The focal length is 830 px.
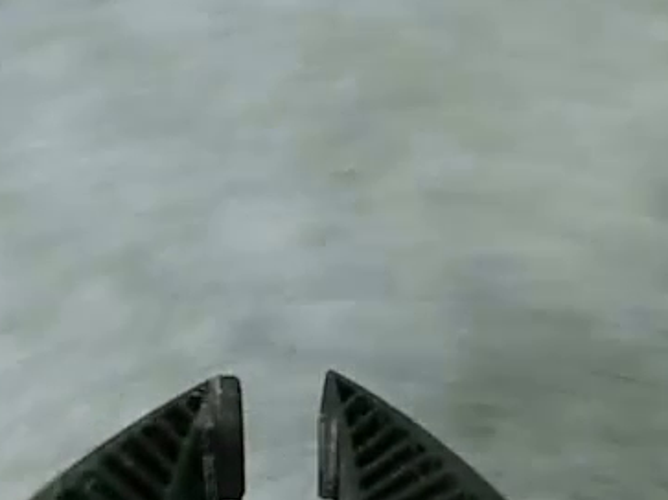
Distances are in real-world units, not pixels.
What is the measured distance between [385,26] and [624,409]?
0.348 feet

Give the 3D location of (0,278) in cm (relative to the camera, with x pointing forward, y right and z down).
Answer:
(20.2, -8.2, 0.7)

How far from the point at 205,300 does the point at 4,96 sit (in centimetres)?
7.1

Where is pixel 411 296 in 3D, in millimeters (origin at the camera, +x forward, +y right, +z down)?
(202, 18, 11)

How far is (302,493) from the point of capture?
0.656ft

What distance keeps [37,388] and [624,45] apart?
163mm

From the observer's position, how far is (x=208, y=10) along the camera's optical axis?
0.671 ft

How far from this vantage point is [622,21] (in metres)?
0.204

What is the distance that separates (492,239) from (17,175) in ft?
0.383

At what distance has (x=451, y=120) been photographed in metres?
0.203

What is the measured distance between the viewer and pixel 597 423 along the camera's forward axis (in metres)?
0.200

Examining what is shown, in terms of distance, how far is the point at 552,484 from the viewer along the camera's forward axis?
19.9 centimetres

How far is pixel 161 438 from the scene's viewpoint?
0.111 meters

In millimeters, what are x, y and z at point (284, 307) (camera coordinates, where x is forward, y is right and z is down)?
(203, -12, 14)

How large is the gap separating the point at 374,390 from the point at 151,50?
9.9 centimetres

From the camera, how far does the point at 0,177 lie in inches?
7.98

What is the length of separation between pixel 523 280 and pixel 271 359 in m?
0.063

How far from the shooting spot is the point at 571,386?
200mm
